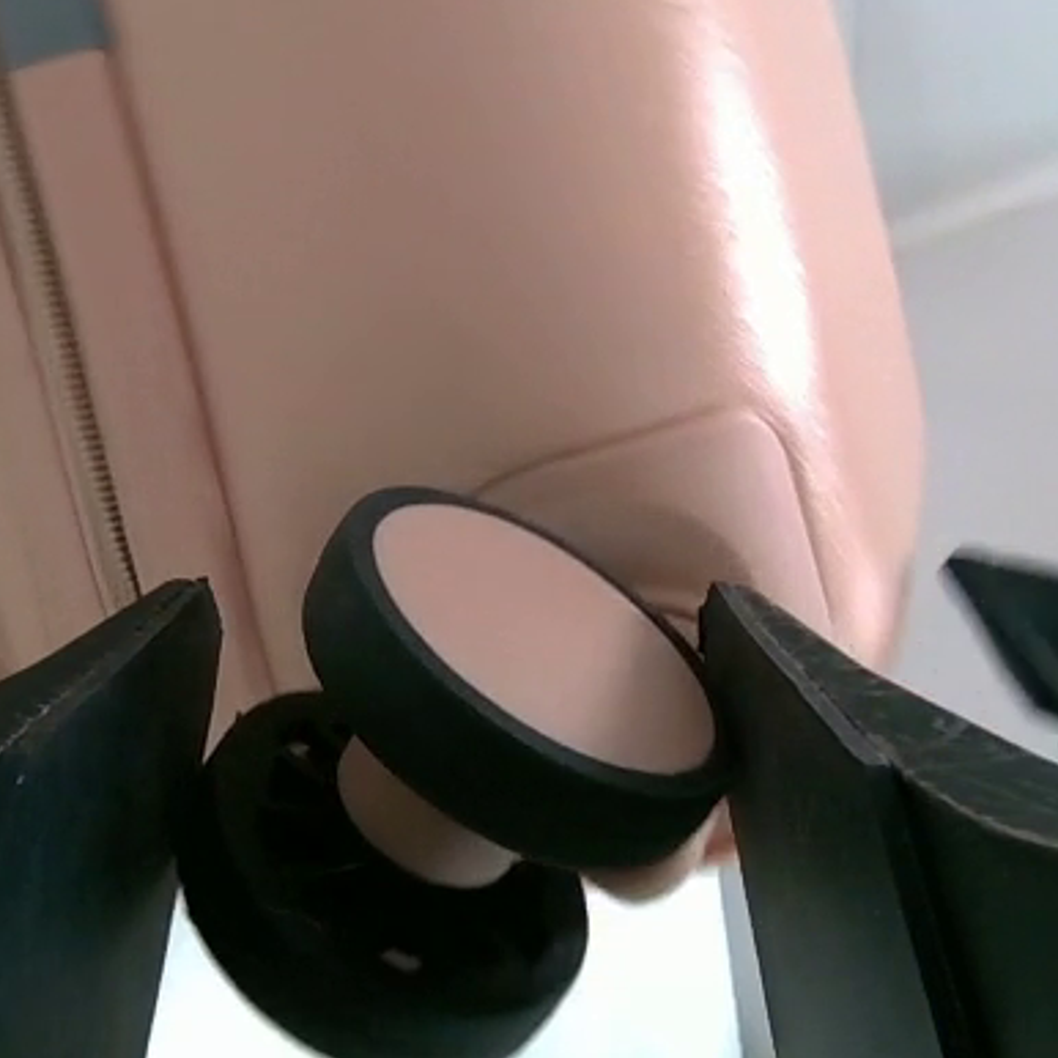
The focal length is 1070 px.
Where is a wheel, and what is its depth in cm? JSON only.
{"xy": [508, 678], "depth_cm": 11.6}
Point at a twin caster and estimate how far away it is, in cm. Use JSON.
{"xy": [508, 733], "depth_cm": 10.7}
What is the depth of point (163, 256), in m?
0.189
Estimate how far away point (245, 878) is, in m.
0.108
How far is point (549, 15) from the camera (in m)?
0.170
